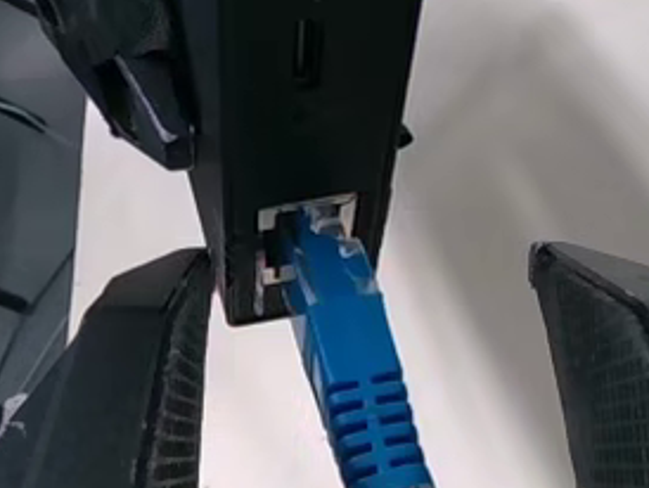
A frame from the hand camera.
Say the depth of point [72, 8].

11.0 centimetres.

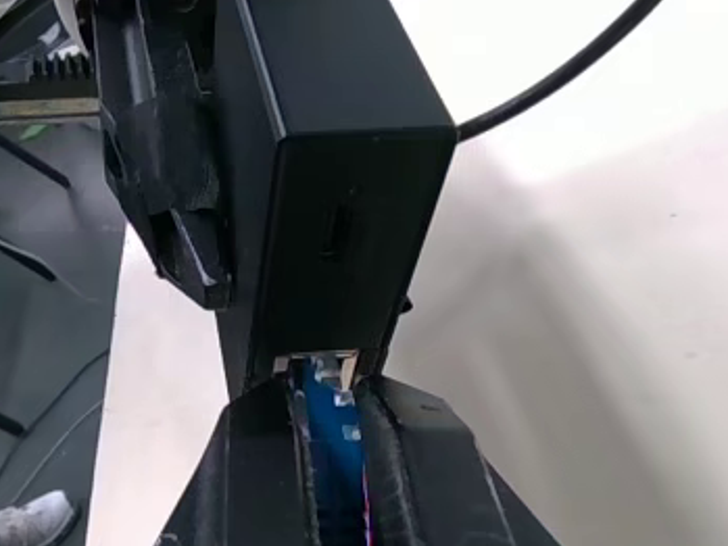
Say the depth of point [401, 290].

9.1 centimetres.

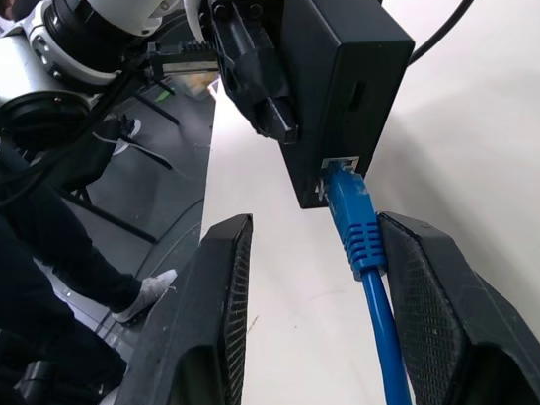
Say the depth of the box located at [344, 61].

8.6 centimetres.

